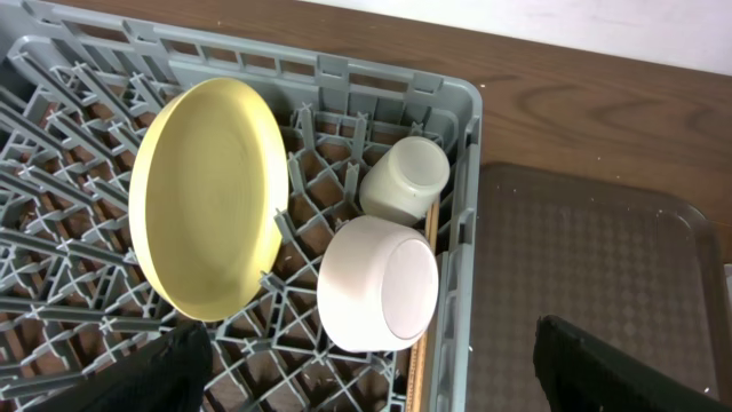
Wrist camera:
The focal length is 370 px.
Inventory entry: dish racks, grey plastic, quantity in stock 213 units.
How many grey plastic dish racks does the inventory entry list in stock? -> The entry lists 213 units in stock.
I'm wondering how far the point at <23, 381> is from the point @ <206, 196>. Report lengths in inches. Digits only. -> 8.3
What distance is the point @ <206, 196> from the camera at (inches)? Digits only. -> 11.5
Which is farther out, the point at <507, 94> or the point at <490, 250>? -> point at <507, 94>
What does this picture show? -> A grey plastic dish rack on a wooden surface holds a yellow oval dish, two whitish cups or bowls and a thin wooden stick, with a dark tray beside it.
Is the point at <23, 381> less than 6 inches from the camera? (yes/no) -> No.
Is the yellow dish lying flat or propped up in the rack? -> Propped up
